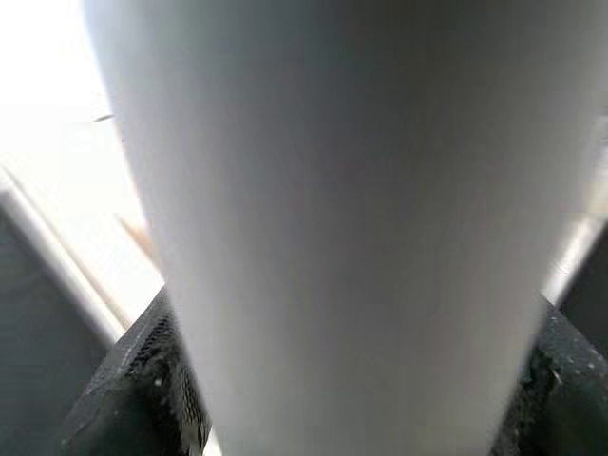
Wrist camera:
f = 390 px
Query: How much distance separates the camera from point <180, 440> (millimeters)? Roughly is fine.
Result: roughly 67 millimetres
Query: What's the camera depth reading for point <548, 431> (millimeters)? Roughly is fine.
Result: roughly 62 millimetres
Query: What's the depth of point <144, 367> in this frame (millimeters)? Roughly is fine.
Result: roughly 62 millimetres
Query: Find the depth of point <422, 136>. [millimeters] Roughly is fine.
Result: roughly 42 millimetres
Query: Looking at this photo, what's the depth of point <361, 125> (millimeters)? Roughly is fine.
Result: roughly 42 millimetres
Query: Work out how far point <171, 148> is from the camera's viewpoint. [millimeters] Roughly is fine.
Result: roughly 51 millimetres
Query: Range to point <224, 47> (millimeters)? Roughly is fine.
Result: roughly 42 millimetres
